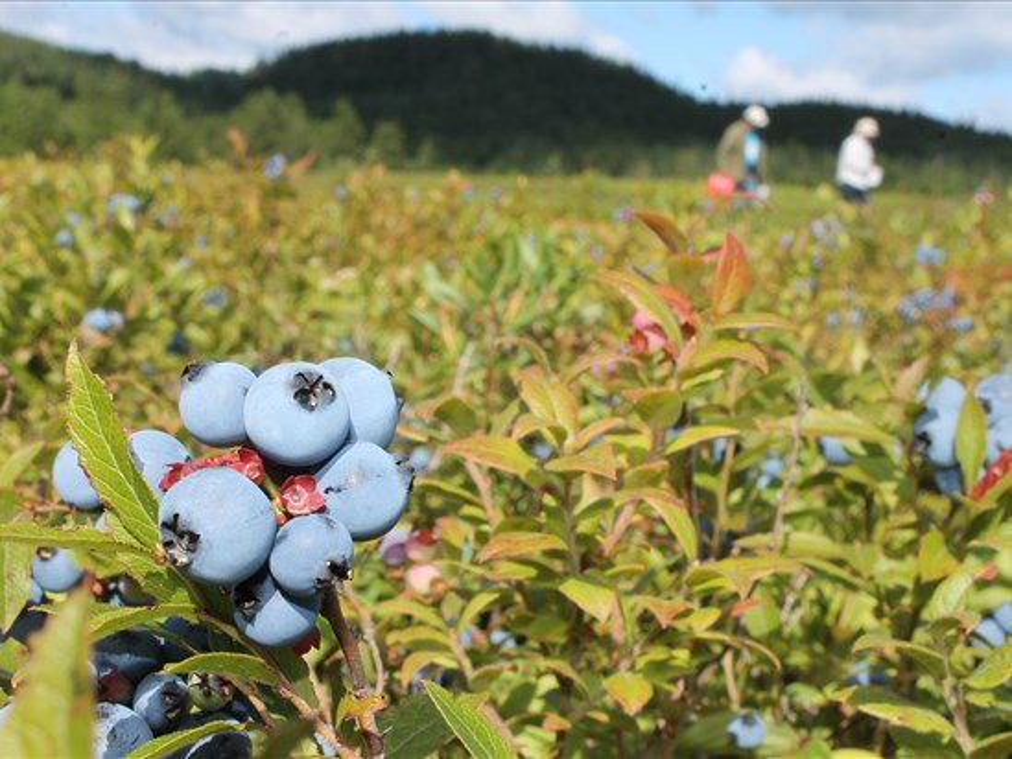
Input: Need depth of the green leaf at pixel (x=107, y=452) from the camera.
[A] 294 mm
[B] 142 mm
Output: B
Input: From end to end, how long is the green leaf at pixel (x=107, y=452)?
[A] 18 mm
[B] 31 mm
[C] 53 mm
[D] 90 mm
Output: A
